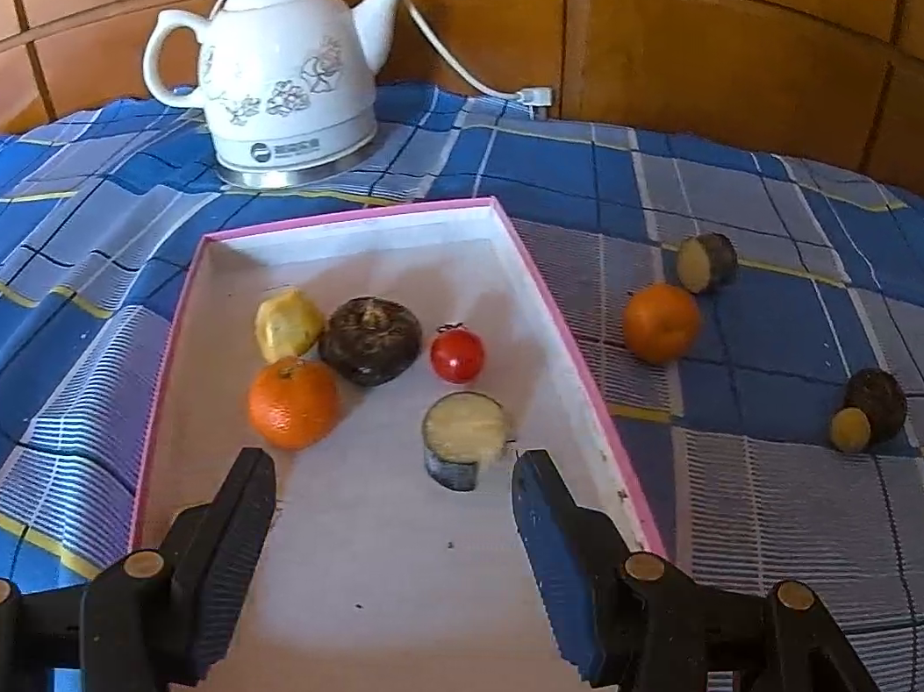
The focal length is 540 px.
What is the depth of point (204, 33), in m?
0.39
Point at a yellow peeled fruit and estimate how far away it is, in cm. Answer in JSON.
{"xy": [290, 324], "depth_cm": 25.9}
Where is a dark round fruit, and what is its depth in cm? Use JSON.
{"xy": [371, 340], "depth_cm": 25.3}
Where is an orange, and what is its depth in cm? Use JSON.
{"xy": [294, 401], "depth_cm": 21.9}
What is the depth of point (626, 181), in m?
0.41
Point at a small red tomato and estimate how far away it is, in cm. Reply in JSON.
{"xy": [456, 353], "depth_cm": 24.7}
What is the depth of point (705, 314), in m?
0.29
